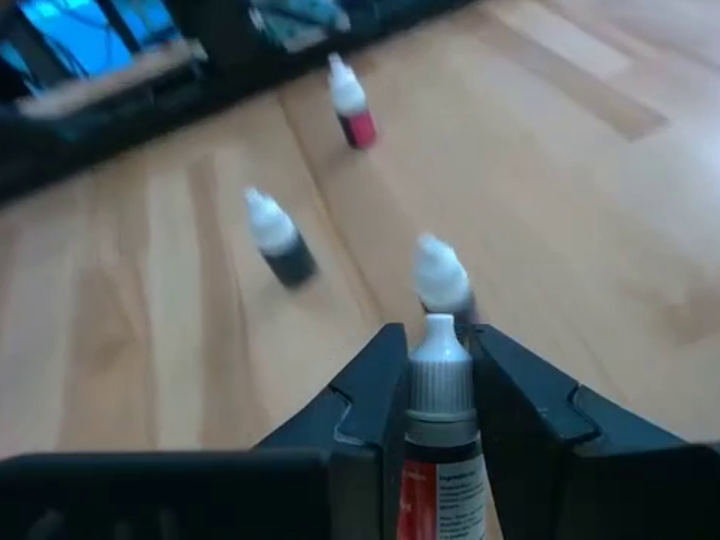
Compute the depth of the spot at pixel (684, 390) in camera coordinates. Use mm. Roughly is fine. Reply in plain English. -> It's about 143 mm away.
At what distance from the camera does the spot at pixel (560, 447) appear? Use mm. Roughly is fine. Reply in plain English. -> The spot at pixel (560, 447) sits about 61 mm away.
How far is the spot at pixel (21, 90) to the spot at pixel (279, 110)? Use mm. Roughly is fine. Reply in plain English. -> roughly 1330 mm
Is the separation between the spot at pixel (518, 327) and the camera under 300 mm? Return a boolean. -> True
